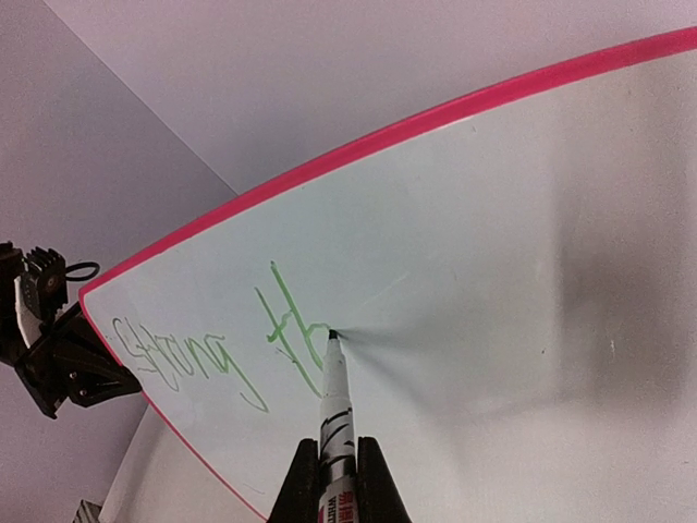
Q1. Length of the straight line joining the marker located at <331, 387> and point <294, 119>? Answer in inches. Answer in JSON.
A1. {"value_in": 21.1}

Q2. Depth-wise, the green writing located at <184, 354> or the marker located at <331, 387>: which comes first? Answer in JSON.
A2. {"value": "marker"}

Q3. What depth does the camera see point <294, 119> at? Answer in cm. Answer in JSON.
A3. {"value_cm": 57.4}

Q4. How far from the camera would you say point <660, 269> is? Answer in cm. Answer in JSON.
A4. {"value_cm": 9.1}

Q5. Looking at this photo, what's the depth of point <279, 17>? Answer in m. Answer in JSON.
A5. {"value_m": 0.413}

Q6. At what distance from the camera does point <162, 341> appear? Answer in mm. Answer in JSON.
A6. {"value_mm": 210}

